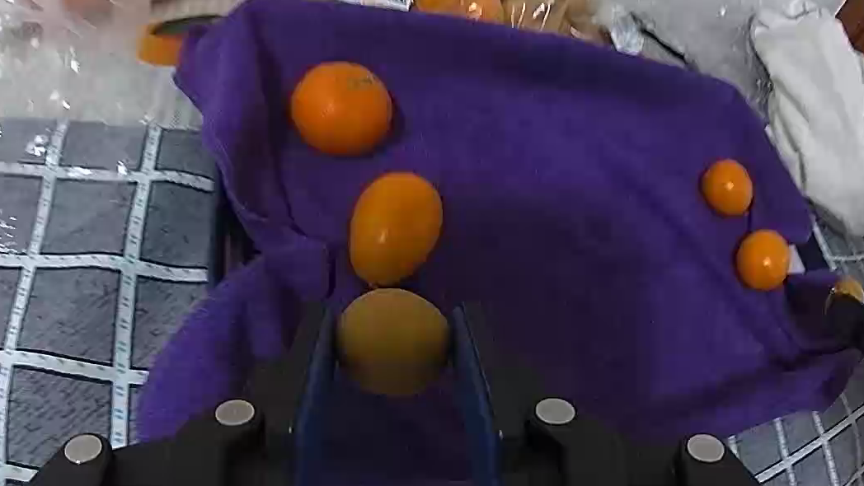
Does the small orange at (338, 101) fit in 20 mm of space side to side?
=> No.
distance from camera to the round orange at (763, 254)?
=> 217 mm.
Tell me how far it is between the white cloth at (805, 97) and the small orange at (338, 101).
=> 375 mm.
